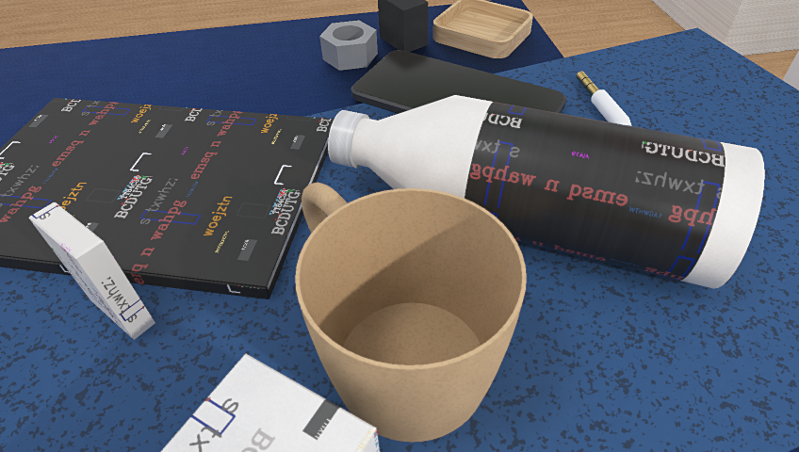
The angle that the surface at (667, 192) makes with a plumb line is 50 deg.
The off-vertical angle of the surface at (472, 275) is 6 deg.
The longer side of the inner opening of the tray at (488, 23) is 6.3cm.
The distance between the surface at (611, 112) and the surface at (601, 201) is 14.3cm.
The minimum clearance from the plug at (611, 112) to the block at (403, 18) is 12.4cm.
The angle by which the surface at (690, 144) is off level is 10 deg.
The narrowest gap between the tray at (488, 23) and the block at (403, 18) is 0.9cm.
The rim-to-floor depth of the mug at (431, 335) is 6.8cm.
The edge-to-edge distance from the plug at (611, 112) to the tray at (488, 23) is 6.2cm.
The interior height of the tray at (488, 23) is 1.1cm.
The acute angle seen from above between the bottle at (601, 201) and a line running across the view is 20 deg.
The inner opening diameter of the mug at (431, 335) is 7.7cm.
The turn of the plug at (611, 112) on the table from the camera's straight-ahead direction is 11 deg.
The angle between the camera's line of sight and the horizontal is 47 deg.
